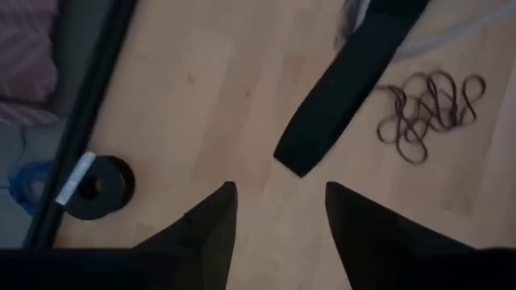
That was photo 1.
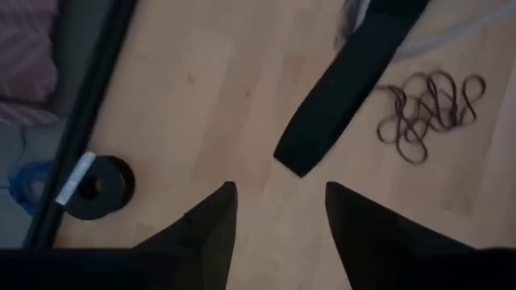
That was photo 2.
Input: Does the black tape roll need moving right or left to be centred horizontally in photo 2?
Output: Right.
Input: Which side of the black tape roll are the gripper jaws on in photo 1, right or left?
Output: Right.
